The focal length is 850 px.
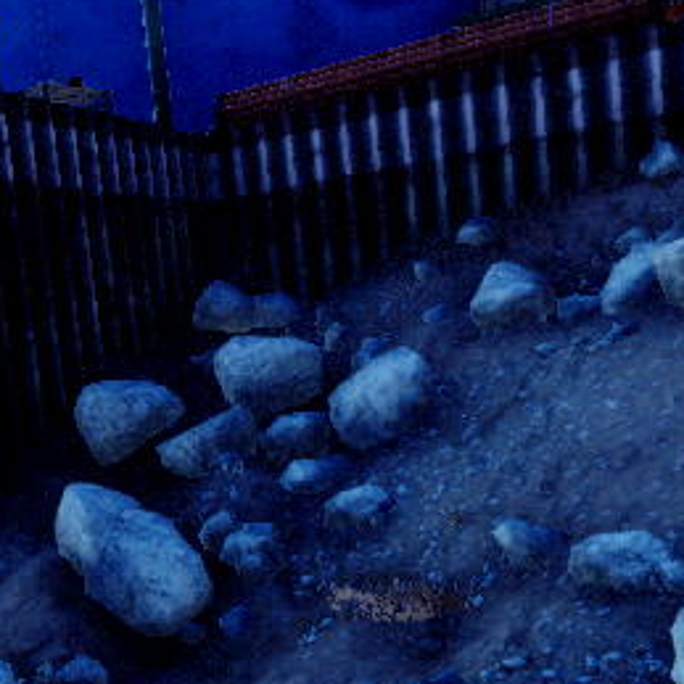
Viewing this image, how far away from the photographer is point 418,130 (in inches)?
574

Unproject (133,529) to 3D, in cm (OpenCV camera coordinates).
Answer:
(-201, 181, 780)

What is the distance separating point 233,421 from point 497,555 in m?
4.19

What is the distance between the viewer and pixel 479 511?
7.79 metres

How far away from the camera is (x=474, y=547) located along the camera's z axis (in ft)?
24.3

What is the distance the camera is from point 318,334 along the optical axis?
13.7m

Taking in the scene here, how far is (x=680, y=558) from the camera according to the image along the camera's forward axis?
581 cm

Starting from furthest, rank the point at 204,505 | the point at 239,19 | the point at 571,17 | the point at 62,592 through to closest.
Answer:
1. the point at 239,19
2. the point at 571,17
3. the point at 204,505
4. the point at 62,592

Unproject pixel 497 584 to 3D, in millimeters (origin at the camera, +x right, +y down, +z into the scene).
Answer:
(1121, 1882, 6844)

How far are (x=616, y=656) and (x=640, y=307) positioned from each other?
19.8 ft

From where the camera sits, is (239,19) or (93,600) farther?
(239,19)

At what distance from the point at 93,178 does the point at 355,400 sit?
17.3 feet

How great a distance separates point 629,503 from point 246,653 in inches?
131

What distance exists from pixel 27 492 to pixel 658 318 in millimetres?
7325

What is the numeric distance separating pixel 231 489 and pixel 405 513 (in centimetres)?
217

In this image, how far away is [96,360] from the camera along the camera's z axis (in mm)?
11955

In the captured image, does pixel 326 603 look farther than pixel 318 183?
No

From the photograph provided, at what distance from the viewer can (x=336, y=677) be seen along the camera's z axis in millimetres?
6436

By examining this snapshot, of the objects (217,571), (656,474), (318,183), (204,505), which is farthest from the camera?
(318,183)

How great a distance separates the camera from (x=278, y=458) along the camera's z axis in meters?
10.3

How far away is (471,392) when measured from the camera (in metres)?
10.2

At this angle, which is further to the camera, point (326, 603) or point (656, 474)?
point (326, 603)

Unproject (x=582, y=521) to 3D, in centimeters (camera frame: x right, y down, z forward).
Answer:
(169, 135, 678)
